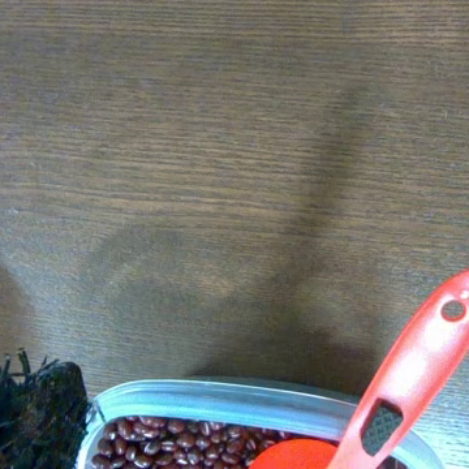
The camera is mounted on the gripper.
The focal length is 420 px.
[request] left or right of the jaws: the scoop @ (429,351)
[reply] Right.
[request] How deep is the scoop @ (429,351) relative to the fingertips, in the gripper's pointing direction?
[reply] 1.3 inches.
